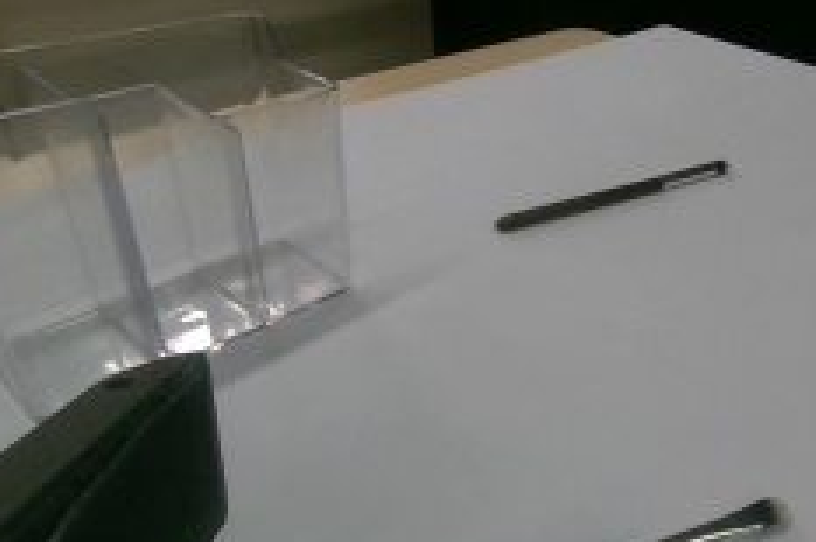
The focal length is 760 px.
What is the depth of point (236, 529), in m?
0.217
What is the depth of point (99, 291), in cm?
23.6
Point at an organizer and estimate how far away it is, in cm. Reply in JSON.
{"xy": [131, 155], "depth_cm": 22.5}
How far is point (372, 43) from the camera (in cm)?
181.3
